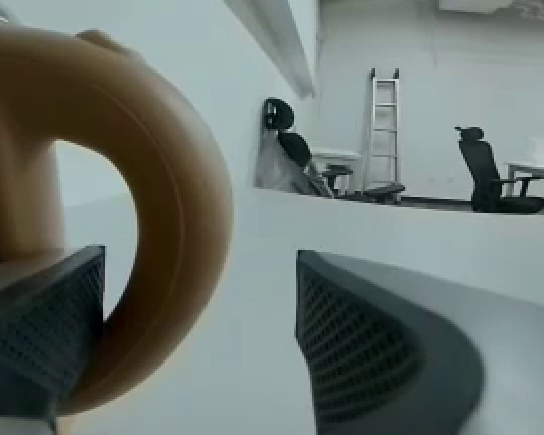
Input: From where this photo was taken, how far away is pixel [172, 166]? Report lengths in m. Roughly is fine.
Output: Estimated at 0.07 m.
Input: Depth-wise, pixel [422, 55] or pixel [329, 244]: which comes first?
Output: That's pixel [329, 244].
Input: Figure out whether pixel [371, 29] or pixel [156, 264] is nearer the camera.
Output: Pixel [156, 264] is nearer the lens.
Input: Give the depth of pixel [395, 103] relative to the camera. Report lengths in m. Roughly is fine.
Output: Roughly 4.00 m from the viewpoint.
